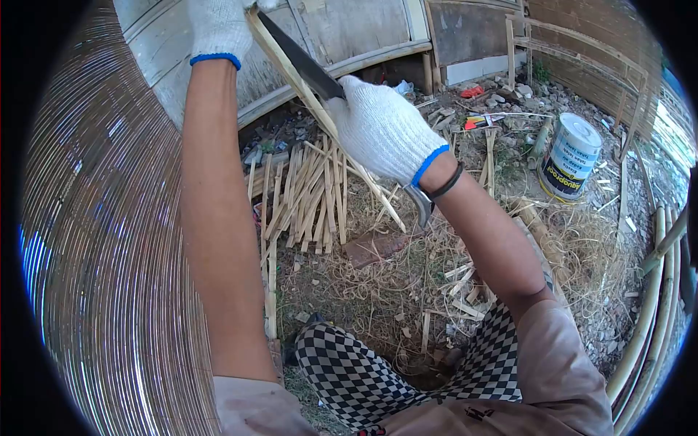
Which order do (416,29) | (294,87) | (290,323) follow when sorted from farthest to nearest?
(416,29)
(290,323)
(294,87)

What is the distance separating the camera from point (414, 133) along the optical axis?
7.14 inches

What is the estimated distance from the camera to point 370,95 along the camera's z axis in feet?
0.616

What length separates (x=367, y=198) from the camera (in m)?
1.075

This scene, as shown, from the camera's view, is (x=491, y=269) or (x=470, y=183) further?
(x=491, y=269)

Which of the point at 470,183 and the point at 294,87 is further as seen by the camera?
the point at 294,87

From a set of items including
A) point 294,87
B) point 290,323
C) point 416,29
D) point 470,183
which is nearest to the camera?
point 470,183

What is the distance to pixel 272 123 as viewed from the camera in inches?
86.83

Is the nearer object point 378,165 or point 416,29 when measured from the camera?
point 378,165

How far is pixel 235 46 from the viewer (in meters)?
0.133

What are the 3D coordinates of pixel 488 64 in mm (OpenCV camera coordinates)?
(1348, -1647, 1716)

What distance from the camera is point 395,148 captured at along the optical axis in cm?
18.3

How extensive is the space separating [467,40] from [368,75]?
3.864 ft

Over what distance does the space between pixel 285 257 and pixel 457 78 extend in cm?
205.7

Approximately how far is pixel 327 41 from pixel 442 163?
1.361 meters

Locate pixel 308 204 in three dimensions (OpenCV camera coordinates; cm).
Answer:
(-27.7, -6.0, 109.1)

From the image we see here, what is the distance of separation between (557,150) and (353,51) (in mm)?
1334

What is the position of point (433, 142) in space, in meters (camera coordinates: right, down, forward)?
(0.063, -0.066, 0.185)

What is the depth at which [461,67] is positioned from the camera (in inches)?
64.34

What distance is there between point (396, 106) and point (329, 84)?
0.311ft

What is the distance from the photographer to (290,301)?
840 millimetres

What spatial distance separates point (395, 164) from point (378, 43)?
4.995ft

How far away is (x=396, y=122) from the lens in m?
0.182
